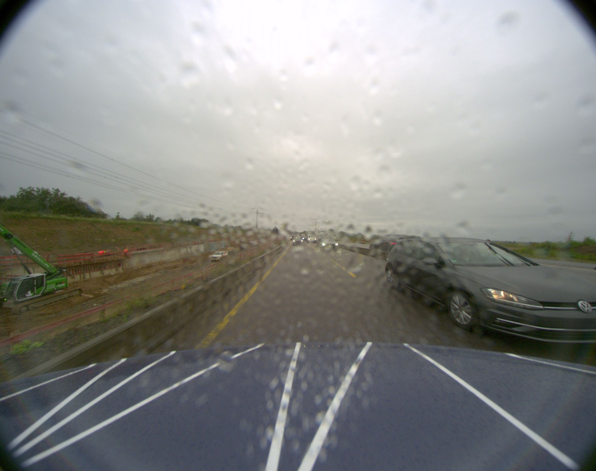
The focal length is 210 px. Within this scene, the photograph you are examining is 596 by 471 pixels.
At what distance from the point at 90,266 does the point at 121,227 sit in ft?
60.7

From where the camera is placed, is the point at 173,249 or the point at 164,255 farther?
the point at 173,249

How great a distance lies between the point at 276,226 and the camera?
2821cm

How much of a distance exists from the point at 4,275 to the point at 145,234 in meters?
28.2

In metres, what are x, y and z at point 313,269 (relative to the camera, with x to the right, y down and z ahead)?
(0.72, 1.56, 10.37)

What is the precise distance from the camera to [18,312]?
15883 mm

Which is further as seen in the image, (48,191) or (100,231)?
(48,191)

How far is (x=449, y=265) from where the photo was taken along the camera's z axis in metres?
5.35

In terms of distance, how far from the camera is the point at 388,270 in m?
6.03

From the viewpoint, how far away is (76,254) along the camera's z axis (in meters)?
30.6

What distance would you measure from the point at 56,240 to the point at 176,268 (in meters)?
16.2

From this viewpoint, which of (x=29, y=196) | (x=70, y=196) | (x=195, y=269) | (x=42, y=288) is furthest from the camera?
(x=70, y=196)

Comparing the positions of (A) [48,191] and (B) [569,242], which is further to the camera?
(A) [48,191]

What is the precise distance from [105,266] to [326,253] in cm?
3540

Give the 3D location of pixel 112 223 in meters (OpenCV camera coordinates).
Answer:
(-39.60, -3.12, 44.44)

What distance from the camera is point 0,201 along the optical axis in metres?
43.8

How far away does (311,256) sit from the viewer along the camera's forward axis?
54.6ft

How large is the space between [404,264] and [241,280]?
5.16 meters

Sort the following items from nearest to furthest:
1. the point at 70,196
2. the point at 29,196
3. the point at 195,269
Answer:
the point at 195,269
the point at 29,196
the point at 70,196

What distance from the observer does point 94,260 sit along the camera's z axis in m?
30.5

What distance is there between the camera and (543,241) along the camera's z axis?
19.8m

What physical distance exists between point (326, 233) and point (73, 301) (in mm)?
42856

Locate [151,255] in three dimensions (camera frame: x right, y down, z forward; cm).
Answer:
(-3011, 351, 4256)
